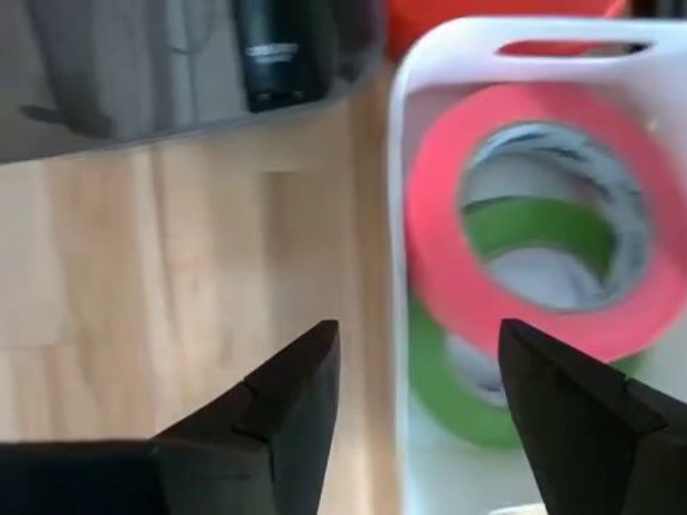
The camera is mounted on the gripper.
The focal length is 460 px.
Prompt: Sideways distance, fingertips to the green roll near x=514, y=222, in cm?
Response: 4.7 cm right

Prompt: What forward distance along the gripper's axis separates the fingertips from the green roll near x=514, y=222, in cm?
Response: approx. 10.2 cm

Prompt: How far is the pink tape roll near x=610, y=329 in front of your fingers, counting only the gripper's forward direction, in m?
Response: approx. 0.071 m

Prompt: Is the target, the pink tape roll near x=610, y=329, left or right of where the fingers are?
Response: right

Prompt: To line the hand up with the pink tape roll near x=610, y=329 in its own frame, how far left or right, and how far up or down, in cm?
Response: 8.2 cm right, 3.8 cm down

